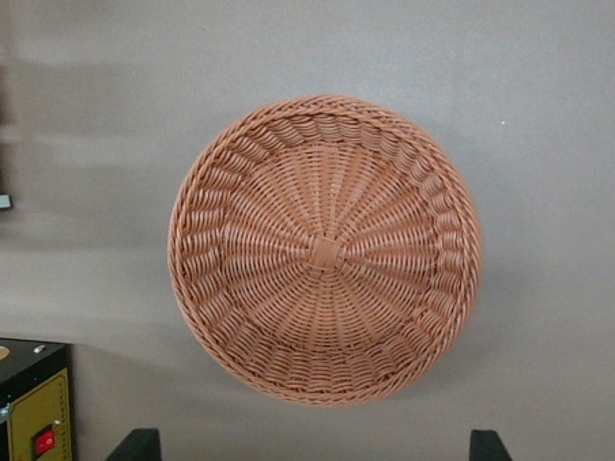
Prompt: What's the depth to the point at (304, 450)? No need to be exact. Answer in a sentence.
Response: The camera is 58 cm from the point at (304, 450).

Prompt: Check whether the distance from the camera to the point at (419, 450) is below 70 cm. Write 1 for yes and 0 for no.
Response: 1

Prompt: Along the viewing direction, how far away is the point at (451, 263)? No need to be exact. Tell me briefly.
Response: Depth: 50 cm.

